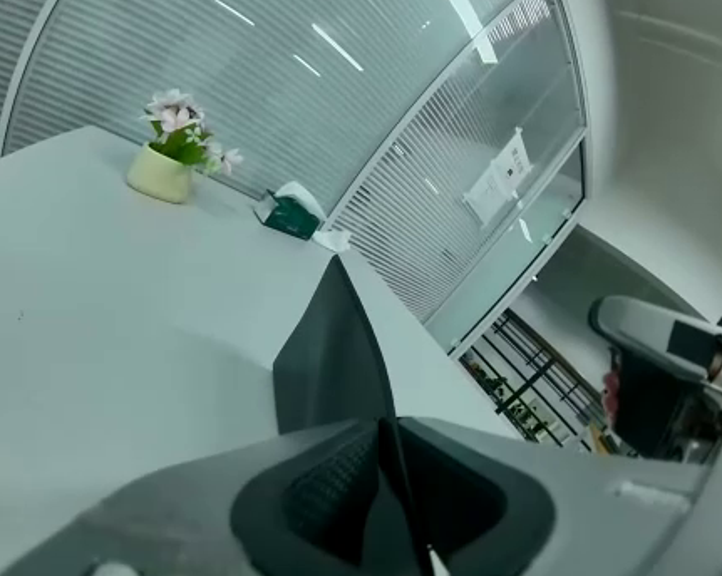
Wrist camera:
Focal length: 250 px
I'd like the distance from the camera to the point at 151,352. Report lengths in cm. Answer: The estimated depth of the point at 151,352 from the camera is 19.0cm.
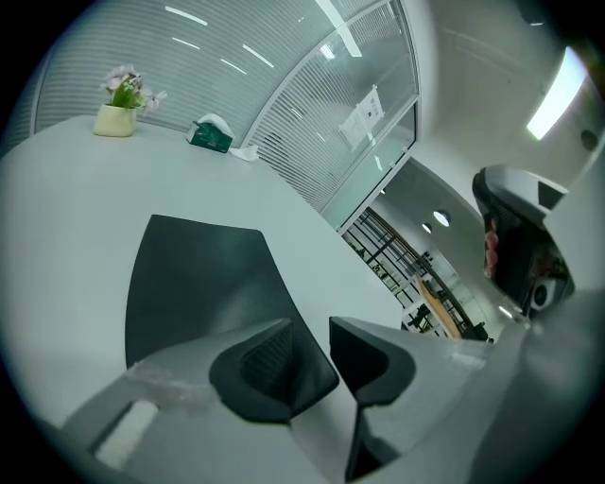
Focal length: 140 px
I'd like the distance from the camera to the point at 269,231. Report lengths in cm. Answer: The estimated depth of the point at 269,231 from the camera is 26.5cm.
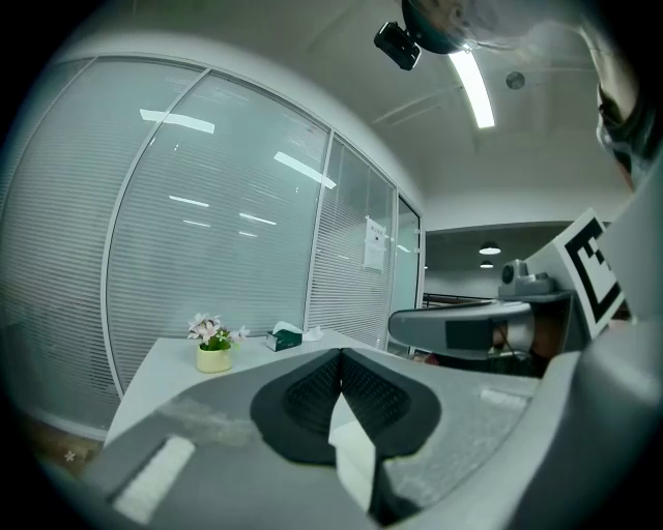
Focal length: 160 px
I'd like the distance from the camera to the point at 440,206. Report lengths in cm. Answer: The estimated depth of the point at 440,206 from the camera is 220.4cm.
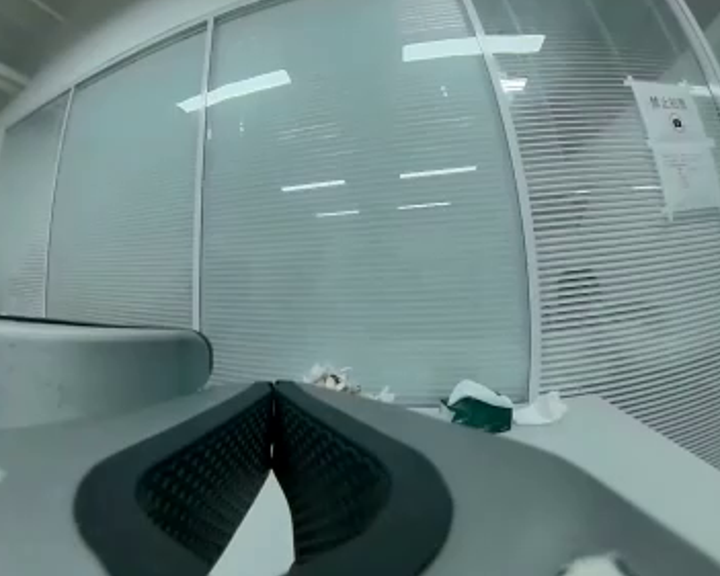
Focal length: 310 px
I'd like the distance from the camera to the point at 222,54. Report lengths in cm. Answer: The estimated depth of the point at 222,54 from the camera is 98.6cm.
